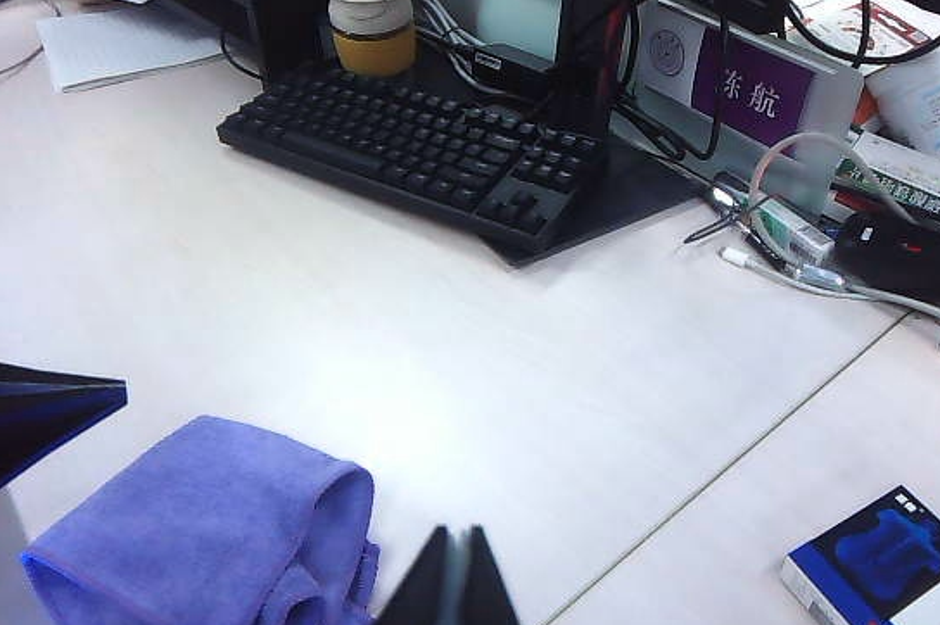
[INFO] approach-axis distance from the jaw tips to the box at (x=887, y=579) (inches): 8.2
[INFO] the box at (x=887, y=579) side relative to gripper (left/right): right
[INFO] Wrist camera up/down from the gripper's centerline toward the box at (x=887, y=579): down
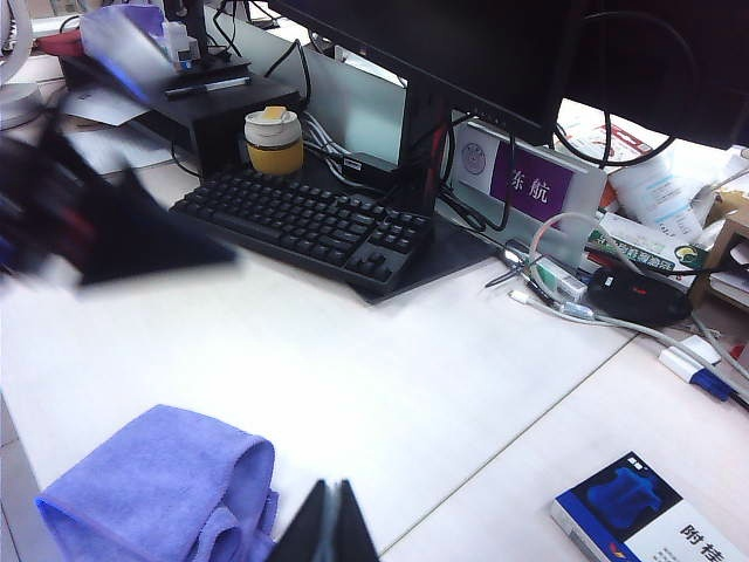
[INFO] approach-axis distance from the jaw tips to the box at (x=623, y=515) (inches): 8.2
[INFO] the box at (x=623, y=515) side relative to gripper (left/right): right
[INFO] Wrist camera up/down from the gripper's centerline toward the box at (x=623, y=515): down
